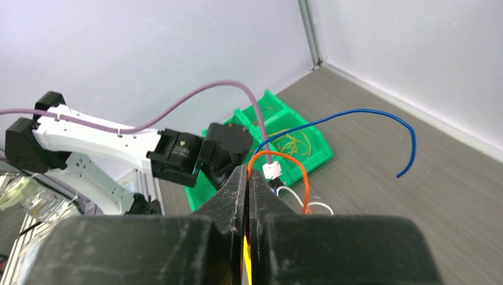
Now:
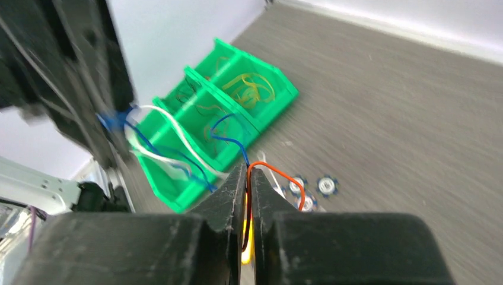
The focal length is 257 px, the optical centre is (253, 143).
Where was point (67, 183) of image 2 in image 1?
[127, 193]
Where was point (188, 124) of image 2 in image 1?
hidden
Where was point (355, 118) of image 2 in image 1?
[380, 188]
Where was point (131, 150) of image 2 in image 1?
moved
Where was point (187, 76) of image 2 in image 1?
[235, 117]
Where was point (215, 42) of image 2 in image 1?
[266, 93]
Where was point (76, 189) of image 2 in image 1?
[132, 199]
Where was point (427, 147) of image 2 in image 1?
[441, 230]
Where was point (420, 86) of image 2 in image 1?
[442, 173]
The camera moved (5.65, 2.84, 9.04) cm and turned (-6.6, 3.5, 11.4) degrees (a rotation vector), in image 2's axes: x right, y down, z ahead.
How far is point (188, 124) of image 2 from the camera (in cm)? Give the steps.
In image 1: hidden, so can't triangulate
Estimated depth ~ 63.7 cm
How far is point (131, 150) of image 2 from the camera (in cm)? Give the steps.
In image 1: it moved, so can't triangulate
Estimated depth ~ 15.6 cm
